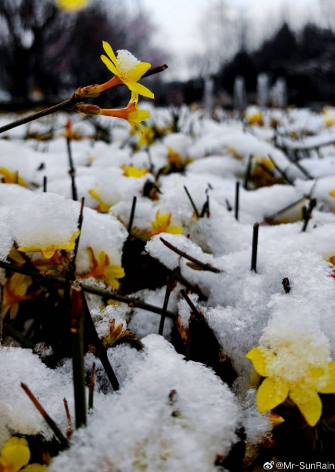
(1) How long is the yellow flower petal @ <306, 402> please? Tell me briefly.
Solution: 1.2cm.
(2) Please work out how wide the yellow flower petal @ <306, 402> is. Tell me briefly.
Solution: Something like 0.6cm.
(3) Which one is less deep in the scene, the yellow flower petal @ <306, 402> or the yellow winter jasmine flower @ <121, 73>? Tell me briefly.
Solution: Closer: the yellow flower petal
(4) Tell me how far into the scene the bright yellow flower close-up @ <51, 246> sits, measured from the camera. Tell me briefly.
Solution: 17.3cm, roughly.
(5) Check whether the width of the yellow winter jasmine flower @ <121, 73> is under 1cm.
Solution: no
